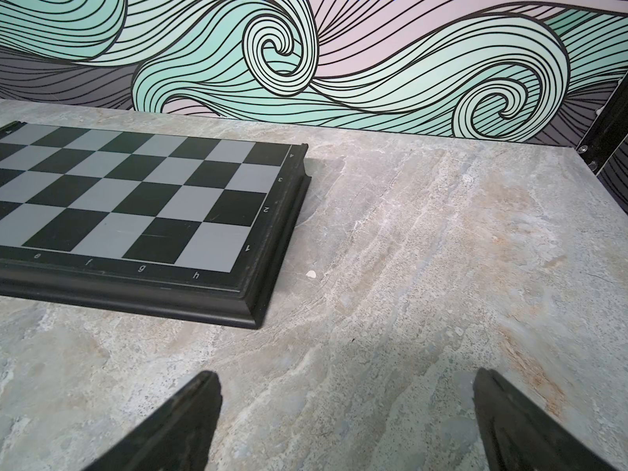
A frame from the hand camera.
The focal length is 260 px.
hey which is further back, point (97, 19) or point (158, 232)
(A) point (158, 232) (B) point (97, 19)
B
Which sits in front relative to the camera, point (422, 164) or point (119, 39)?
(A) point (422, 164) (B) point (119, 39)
A
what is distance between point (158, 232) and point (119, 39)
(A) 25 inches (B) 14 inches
B
